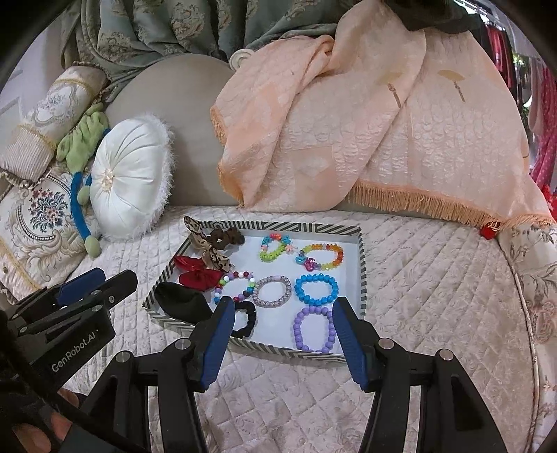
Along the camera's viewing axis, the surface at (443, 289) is 0.271 m out.
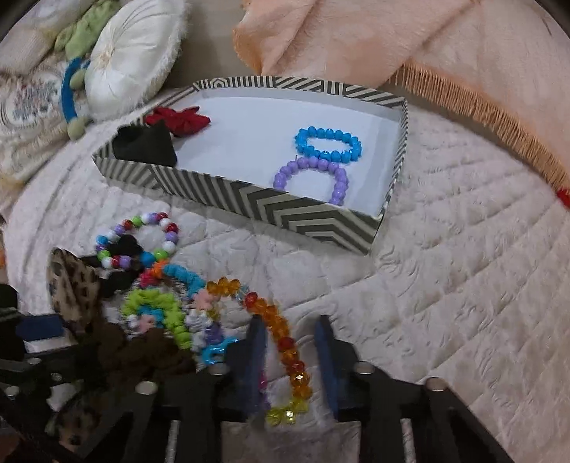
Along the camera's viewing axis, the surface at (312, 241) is 0.156 m out.
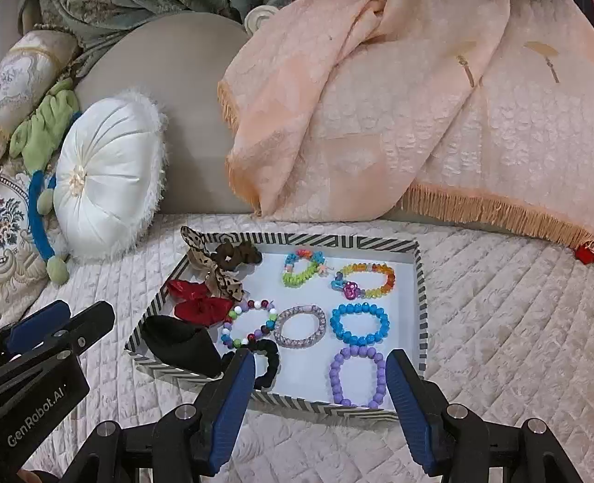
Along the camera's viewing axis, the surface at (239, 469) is 0.190 m out.
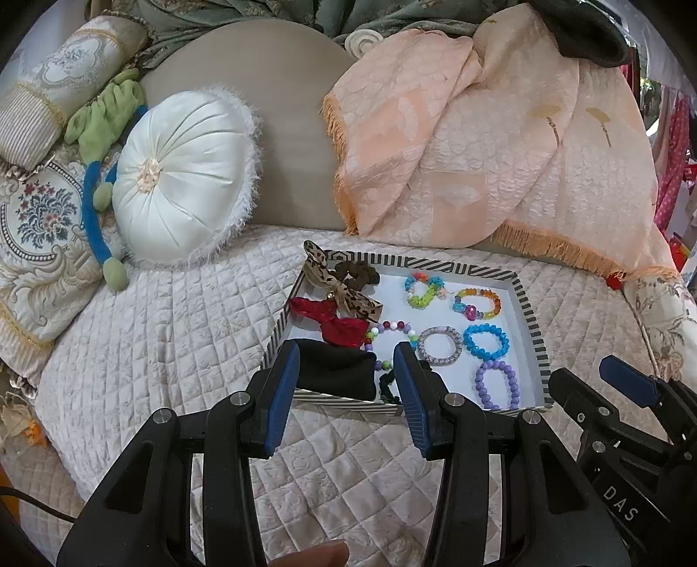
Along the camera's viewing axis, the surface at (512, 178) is 0.355 m out.
